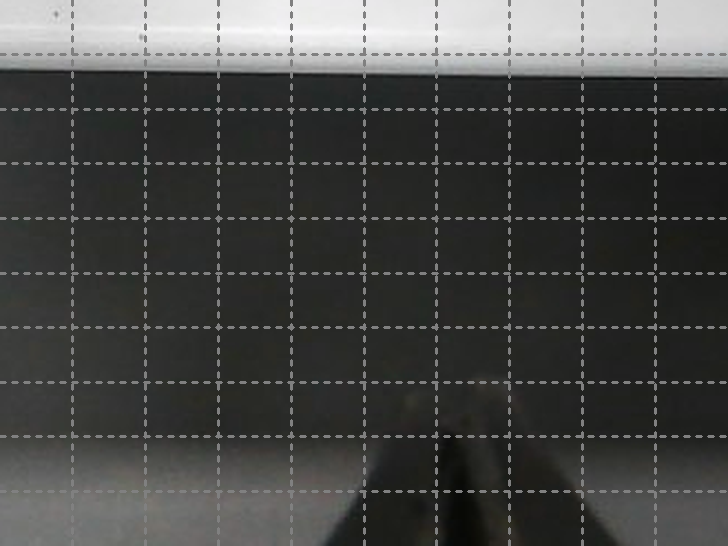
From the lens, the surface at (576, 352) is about 40 inches away.
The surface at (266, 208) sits 42 inches from the camera.
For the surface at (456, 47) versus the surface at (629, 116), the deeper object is the surface at (629, 116).
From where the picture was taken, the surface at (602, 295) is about 40 inches away.
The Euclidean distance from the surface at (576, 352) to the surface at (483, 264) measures 5 inches.
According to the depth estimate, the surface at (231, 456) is 40 inches from the camera.
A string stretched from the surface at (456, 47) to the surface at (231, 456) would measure 28 inches.
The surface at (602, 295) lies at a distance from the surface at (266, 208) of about 13 inches.
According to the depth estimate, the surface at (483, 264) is 41 inches from the camera.
